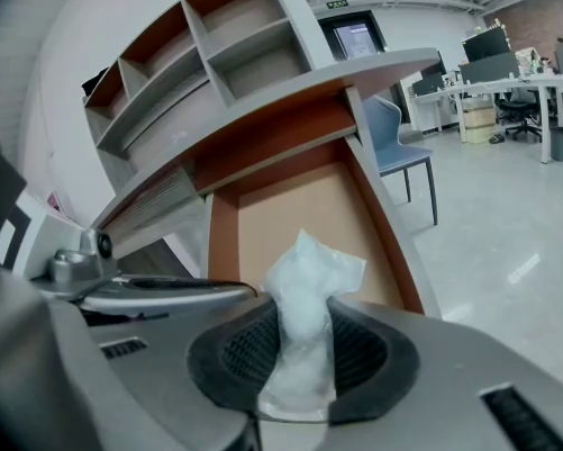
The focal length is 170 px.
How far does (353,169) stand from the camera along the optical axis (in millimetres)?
179

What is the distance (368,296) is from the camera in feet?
0.49

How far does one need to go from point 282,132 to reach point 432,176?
0.92 metres

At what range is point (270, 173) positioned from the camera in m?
0.23

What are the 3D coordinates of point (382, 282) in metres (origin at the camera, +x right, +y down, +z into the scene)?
(0.100, 0.060, 0.148)

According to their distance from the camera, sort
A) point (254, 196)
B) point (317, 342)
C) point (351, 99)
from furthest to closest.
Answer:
point (254, 196)
point (351, 99)
point (317, 342)

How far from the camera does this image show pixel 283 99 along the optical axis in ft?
0.38

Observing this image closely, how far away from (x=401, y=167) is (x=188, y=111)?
0.96 meters

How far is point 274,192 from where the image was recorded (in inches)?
9.76

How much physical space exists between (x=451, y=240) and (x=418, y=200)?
0.47 meters

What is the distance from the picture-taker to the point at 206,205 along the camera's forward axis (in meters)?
0.21

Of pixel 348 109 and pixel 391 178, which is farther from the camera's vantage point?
pixel 391 178

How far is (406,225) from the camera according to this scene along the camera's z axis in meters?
0.86

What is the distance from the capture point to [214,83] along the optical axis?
36.0cm

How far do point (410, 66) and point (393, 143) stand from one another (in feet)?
3.70

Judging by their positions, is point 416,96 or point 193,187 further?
point 416,96

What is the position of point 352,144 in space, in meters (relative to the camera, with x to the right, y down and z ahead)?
(0.073, -0.085, 0.154)

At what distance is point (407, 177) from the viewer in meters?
0.99

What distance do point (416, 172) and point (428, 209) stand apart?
73.0 centimetres

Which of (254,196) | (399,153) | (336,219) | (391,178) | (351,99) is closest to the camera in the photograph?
(351,99)

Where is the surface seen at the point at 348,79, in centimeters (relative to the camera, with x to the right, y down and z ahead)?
(5.3, -12.2, 10.4)

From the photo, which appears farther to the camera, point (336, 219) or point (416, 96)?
point (416, 96)

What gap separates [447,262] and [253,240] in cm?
85.3
